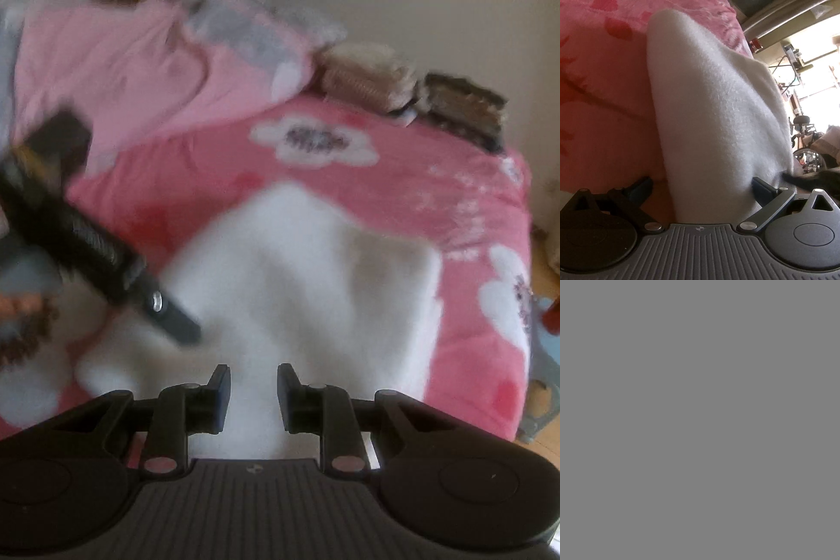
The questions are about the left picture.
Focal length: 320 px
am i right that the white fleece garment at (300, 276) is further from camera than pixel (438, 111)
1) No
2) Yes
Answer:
1
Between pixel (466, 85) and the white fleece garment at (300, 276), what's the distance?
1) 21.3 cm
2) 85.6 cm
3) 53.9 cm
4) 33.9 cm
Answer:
2
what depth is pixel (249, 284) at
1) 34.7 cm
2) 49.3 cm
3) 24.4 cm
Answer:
3
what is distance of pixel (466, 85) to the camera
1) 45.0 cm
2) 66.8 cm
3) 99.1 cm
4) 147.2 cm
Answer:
2
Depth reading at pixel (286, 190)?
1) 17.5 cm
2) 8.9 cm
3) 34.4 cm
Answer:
3
